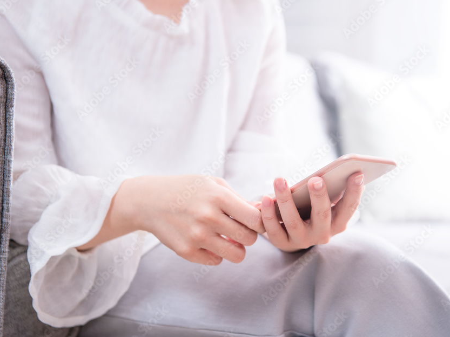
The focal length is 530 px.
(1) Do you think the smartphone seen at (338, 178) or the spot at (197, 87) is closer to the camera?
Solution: the smartphone seen at (338, 178)
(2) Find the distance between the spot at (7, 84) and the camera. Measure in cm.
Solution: 50.7 cm
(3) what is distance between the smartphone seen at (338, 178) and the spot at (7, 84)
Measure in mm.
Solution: 336 mm
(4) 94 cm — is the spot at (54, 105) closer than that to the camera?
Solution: yes
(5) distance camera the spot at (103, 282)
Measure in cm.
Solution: 66.0 cm
